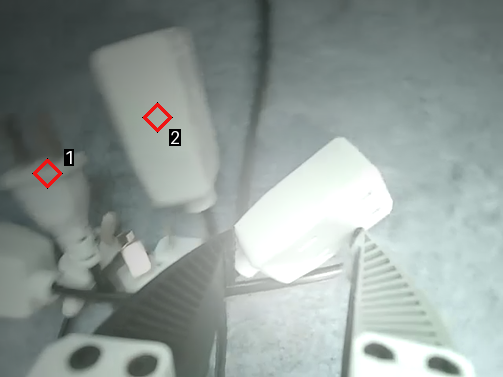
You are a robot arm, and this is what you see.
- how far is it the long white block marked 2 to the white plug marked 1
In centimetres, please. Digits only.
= 3.7
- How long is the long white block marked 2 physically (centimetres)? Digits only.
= 4.8
